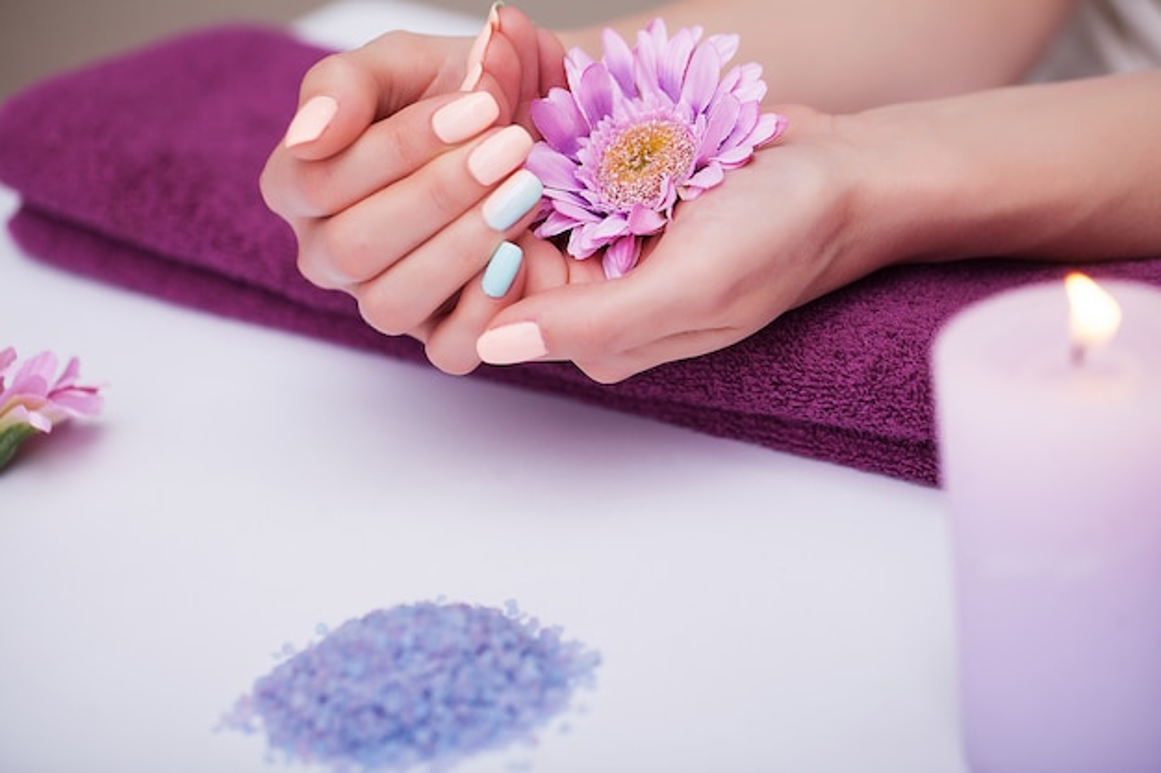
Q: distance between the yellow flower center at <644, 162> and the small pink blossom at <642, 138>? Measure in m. Roughly 0.006 meters.
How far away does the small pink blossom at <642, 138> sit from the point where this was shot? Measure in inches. The camera is 17.7 inches from the small pink blossom at <642, 138>.
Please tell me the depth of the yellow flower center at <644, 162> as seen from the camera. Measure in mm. The camera is 447 millimeters from the yellow flower center at <644, 162>.
